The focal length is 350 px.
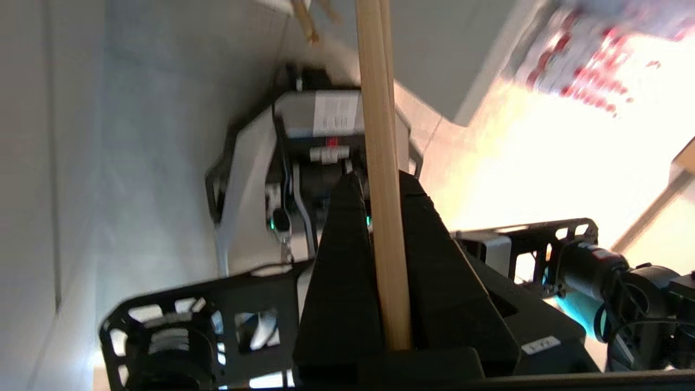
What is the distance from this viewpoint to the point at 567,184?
1.642 m

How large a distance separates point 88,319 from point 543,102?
166.8 centimetres

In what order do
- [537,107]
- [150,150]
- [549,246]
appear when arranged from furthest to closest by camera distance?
[537,107], [150,150], [549,246]

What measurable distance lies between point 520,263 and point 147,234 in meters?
1.037

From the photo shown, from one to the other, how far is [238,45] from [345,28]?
28.3 cm

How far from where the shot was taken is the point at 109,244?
1.067m

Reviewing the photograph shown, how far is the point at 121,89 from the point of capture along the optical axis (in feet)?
2.804

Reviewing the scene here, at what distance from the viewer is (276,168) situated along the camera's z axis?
0.863 meters

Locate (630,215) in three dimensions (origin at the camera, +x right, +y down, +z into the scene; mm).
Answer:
(1582, 81, 1966)

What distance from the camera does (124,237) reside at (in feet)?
3.505

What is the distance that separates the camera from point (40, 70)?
0.435 metres

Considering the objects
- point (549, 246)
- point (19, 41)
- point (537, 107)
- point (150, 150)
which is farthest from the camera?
point (537, 107)

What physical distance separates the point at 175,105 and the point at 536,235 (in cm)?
88.4

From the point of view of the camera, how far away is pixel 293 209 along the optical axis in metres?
1.001

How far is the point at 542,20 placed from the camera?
1107 mm

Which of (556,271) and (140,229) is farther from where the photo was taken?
(140,229)

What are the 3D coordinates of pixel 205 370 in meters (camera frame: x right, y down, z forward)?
(-0.156, 0.185, 0.386)

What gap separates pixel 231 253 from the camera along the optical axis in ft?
3.066

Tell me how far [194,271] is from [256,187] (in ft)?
1.873

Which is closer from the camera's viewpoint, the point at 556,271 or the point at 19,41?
the point at 19,41

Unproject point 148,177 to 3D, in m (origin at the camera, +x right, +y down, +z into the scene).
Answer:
(-0.562, -0.066, 0.992)

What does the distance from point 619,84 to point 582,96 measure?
15.0 cm

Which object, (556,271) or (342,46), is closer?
(556,271)
